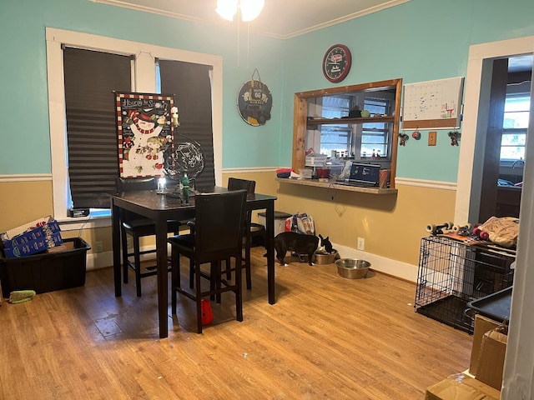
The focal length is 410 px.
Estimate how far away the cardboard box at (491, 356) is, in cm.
126.0
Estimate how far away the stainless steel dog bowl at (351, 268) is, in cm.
391.6
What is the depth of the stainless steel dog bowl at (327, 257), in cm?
425.8
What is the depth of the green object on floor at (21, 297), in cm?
315.9
